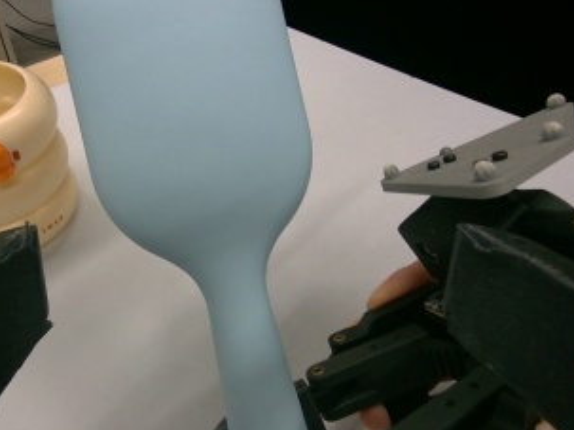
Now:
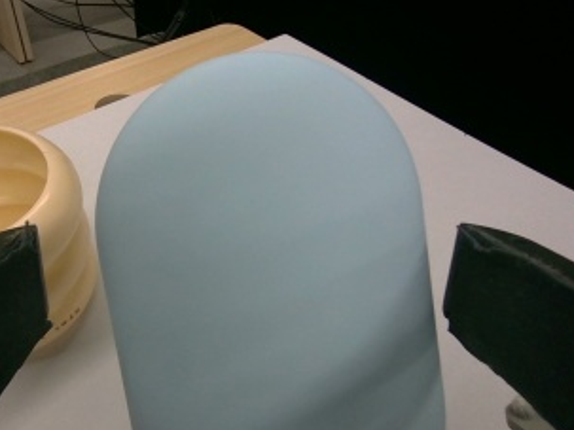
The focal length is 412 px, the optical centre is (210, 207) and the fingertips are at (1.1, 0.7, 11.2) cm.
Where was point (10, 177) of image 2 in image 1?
out of view
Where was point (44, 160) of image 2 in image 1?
[23, 81]
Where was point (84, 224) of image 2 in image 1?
[60, 138]
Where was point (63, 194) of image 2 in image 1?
[39, 102]
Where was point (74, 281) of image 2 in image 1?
[55, 187]
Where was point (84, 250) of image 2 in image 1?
[62, 161]
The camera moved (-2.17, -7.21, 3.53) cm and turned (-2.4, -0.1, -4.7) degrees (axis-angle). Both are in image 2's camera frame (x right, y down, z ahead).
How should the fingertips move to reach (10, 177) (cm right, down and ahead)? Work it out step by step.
In image 1: out of view, so can't triangulate
Depth by eye: about 24.4 cm
Right of the camera = (x - centre x) * depth / focal length = (10 - 210) * 24.4 / 412 = -11.8 cm
Down from the camera = (y - centre y) * depth / focal length = (177 - 207) * 24.4 / 412 = -1.8 cm
From the fingertips = (right, down, depth) - fingertips = (-11.8, -1.8, 24.4) - (1.1, 0.7, 11.2) = (-12.9, -2.5, 13.2) cm
Between the fingers? no
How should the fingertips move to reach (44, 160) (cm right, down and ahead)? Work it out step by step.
In image 1: (23, 81)
Lens distortion: small
Corrected for the turn = (23, 81) rotated by (2.4, 0.1, 4.7) degrees = (33, 47)
Parallax in y = 47 - 160 = -113 px
Pixels from centre = 47 - 207 = -160 px
Depth = (focal length * move down - pixels from centre * move ahead) / parallax = (412 * (-7.21) - (-160) * 3.53) / (-113) = (-2970.52 - (-564.8)) / (-113) = -2405.72 / (-113) = 21.3 cm
Right of the camera = (x - centre x) * depth / focal length = (44 - 210) * 21.3 / 412 = -8.6 cm
Down from the camera = (y - centre y) * depth / focal length = (160 - 207) * 21.3 / 412 = -2.4 cm
From the fingertips = (right, down, depth) - fingertips = (-8.6, -2.4, 21.3) - (1.1, 0.7, 11.2) = (-9.7, -3.1, 10.1) cm
Between the fingers? no
